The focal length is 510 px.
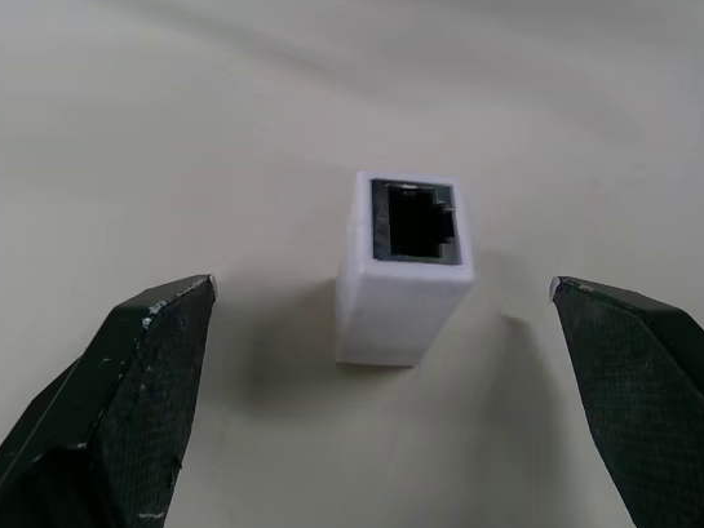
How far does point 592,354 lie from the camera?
8.8 cm

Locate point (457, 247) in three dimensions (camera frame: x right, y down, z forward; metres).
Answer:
(0.017, -0.003, 0.082)

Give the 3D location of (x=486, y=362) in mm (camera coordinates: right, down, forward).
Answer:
(27, 20, 105)

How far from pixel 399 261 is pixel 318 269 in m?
0.03

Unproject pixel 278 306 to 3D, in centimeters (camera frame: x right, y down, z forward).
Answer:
(-1.5, 0.9, 10.5)

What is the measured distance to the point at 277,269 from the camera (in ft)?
0.36

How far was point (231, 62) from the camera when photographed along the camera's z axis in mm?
144

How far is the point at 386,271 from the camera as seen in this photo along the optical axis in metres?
0.08

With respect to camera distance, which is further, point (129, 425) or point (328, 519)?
point (328, 519)

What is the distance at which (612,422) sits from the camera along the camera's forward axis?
0.08 meters

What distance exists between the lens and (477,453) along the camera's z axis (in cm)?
9.6

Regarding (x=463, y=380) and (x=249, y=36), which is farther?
(x=249, y=36)

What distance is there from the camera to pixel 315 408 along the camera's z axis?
9.6 centimetres

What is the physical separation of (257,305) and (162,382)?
3.5cm

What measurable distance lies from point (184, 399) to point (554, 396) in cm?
7.1

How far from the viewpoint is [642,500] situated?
0.07 m

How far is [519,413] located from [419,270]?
4.3 centimetres

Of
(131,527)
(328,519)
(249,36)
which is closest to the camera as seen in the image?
(131,527)

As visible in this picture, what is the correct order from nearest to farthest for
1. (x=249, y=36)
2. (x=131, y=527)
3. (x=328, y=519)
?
(x=131, y=527), (x=328, y=519), (x=249, y=36)

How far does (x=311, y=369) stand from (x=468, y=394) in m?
0.03

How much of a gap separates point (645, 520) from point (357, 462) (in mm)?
45

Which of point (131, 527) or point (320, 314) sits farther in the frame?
point (320, 314)

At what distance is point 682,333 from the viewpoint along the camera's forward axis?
0.07 m
